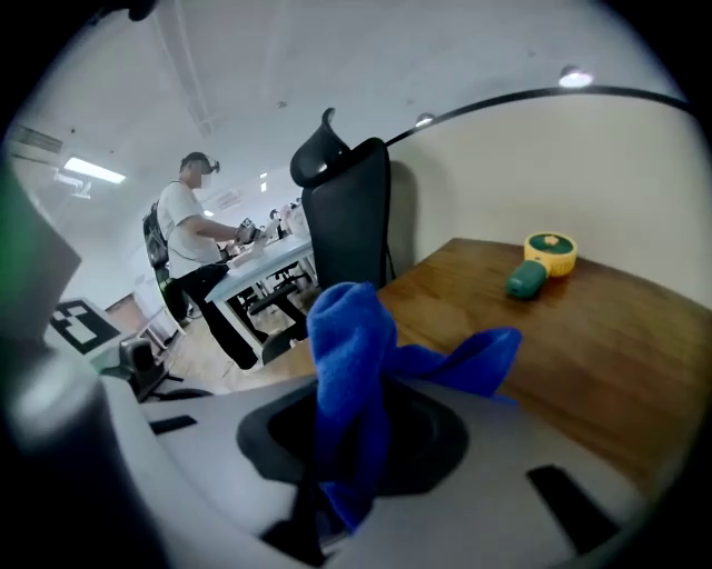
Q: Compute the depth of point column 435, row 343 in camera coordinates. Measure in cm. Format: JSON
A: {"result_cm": 16.1}
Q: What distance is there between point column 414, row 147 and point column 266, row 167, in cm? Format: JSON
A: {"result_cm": 374.5}
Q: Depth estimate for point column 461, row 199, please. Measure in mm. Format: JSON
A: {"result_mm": 306}
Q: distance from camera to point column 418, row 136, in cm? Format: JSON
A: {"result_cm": 29.7}
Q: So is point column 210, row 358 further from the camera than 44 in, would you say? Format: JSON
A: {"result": true}
